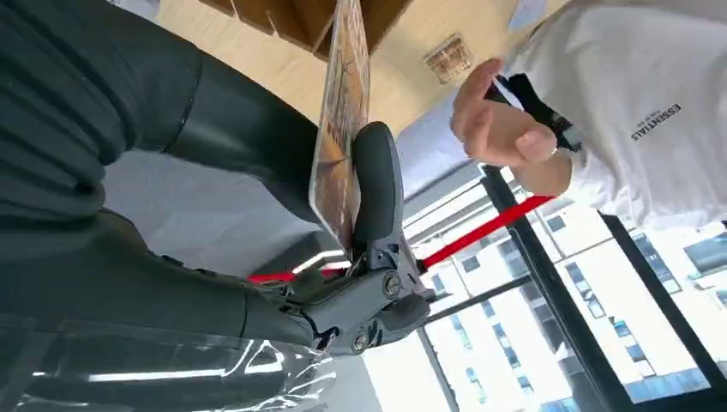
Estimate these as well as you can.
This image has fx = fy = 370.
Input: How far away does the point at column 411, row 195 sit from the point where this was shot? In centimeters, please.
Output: about 342.7 centimeters
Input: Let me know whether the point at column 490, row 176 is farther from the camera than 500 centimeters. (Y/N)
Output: N
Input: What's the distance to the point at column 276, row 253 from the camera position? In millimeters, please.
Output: about 3345 millimeters
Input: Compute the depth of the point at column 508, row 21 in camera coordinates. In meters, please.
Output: about 0.517 meters
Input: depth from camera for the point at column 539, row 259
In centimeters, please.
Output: about 299.1 centimeters
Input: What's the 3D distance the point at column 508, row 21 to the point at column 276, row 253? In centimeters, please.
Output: about 307.0 centimeters
